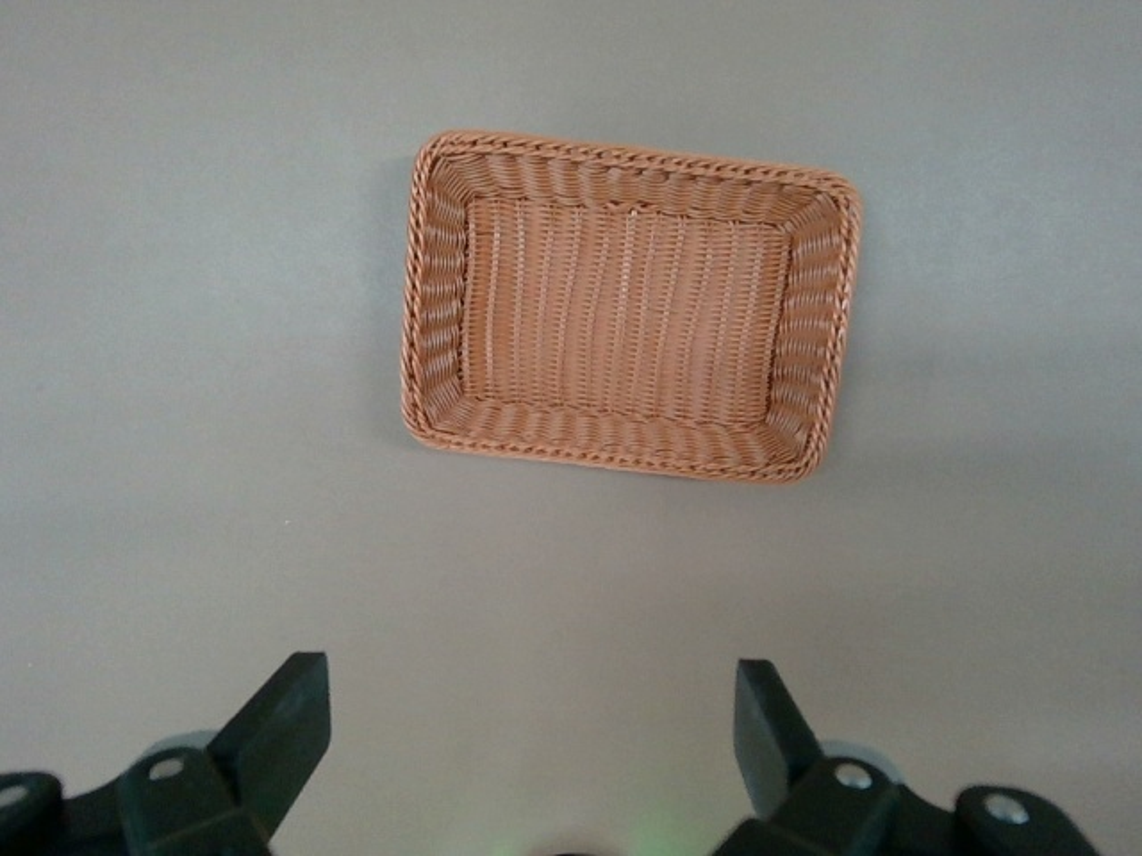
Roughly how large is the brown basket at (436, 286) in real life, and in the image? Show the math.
True size ≈ 34.7 cm
Edge pixels: (405, 283), (846, 334)
Size in pixels = sqrt((846 - 405)^2 + (334 - 283)^2) = 444 px
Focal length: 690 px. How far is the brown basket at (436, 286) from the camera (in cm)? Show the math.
Distance from the camera = focal length * true size / size in pixels = 690 * 34.7 / 444 = 53.9 cm
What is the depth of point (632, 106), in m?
0.570
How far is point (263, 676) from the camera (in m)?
0.668
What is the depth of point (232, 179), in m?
0.582
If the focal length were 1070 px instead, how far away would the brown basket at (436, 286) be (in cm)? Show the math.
Distance from the camera = focal length * true size / size in pixels = 1070 * 34.7 / 444 = 83.6 cm
